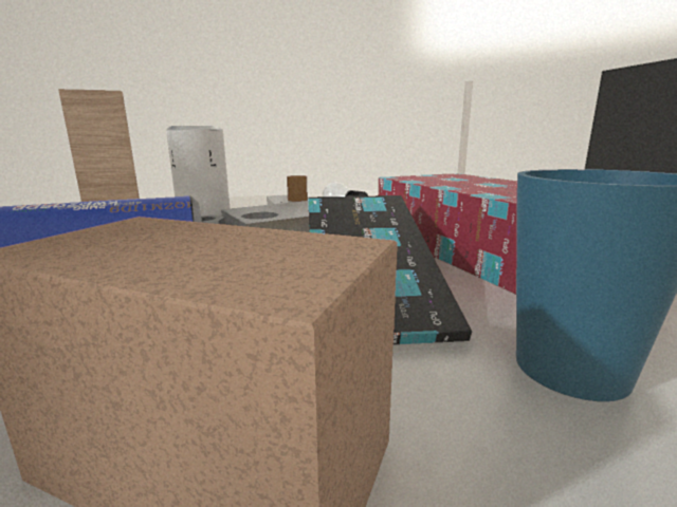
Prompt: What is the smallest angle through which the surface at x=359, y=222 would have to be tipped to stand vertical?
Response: 74°

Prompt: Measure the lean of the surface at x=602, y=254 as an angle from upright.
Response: 7°

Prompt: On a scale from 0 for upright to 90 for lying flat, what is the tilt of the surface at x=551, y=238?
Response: 7°

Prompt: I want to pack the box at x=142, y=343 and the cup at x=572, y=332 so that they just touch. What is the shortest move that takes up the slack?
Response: 7.2cm

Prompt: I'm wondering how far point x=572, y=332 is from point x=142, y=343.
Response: 15.6cm

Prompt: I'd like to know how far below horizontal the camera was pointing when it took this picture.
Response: 17°

